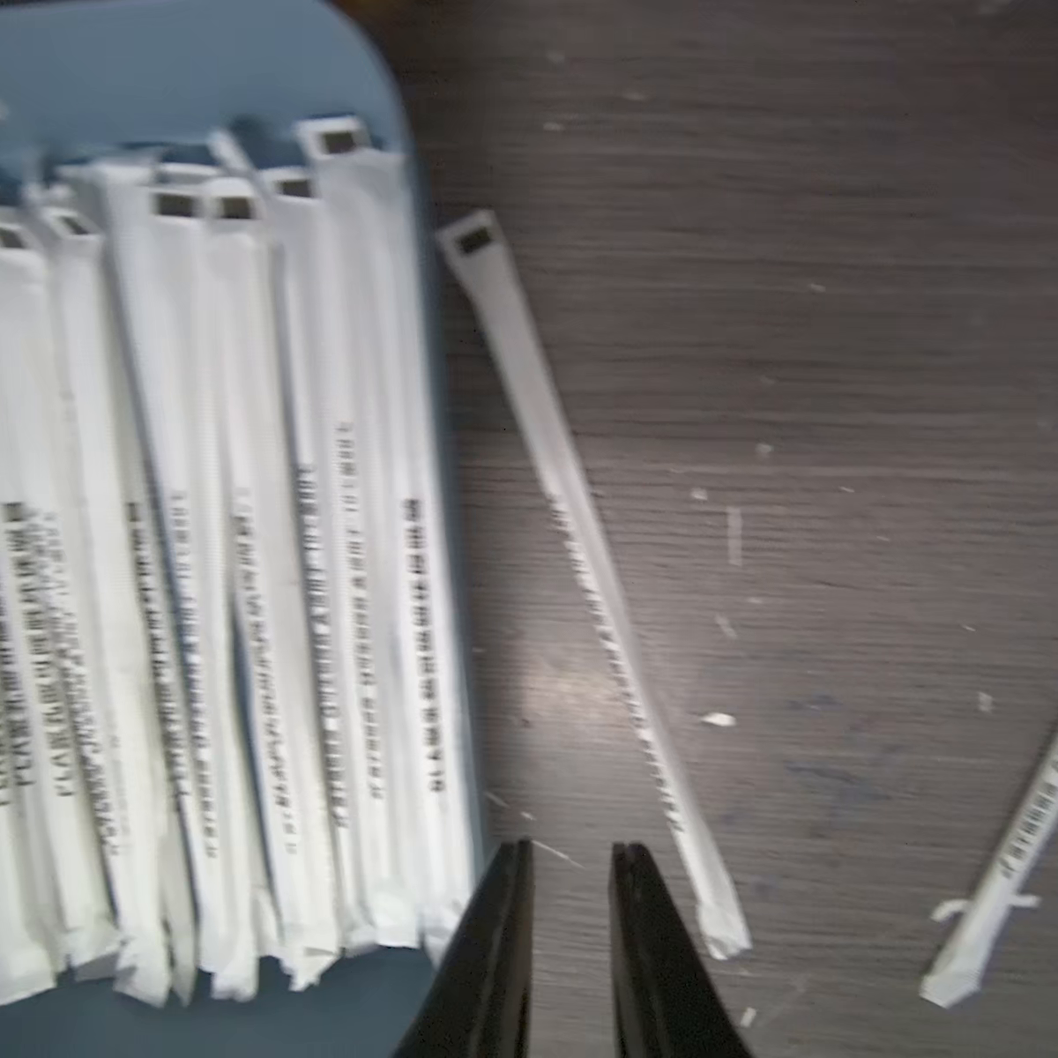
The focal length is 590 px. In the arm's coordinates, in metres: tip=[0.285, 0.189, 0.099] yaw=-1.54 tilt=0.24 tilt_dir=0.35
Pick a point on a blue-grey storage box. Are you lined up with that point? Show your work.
Blue-grey storage box: at (129, 71)
Going straight down, the gripper lands at: (617, 635)
Offset right in the image ≈ -0.106 m
Offset up in the image ≈ 0.131 m
Image right, in the arm's axes = (cos(yaw), sin(yaw)) = (cos(-1.54), sin(-1.54)) = (0.031, -1.000)
Image up, in the arm's axes = (-sin(yaw), cos(yaw)) = (1.000, 0.031)
Move = offset right × image right + offset up × image up = -0.106 × (0.031, -1.000) + 0.131 × (1.000, 0.031) = (0.128, 0.110) m
New position = tip + move = (0.285, 0.189) + (0.128, 0.110) = (0.413, 0.299) m
Length of the move = √(0.128² + 0.110²) = 0.169 m
Lined up (within 0.02 m)? 0.169 ≥ 0.02, so no
